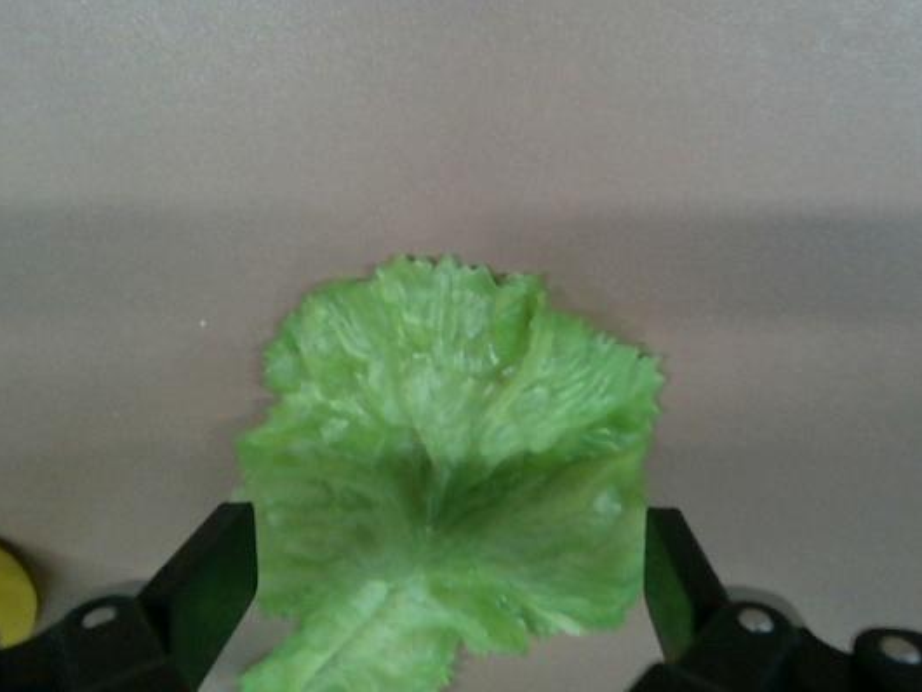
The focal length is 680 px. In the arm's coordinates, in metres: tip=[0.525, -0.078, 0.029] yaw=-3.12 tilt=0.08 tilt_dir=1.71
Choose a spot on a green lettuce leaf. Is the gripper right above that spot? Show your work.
Green lettuce leaf: at (444, 461)
Spot straight below the gripper: (459, 480)
Gap right in the image ≈ -0.004 m
Gap up in the image ≈ 0.006 m
Image right, in the arm's axes = (cos(yaw), sin(yaw)) = (cos(-3.12), sin(-3.12)) = (-1.000, -0.022)
Image up, in the arm's axes = (-sin(yaw), cos(yaw)) = (0.022, -1.000)
Move = gap right · image right + gap up · image up = -0.004 · (-1.000, -0.022) + 0.006 · (0.022, -1.000) = (0.004, -0.006) m
New position = tip + move = (0.525, -0.078) + (0.004, -0.006) = (0.529, -0.084) m
Distance to move = √(0.004² + (-0.006)²) = 0.007 m
Lined up (within 0.02 m)? 0.007 < 0.02, so yes
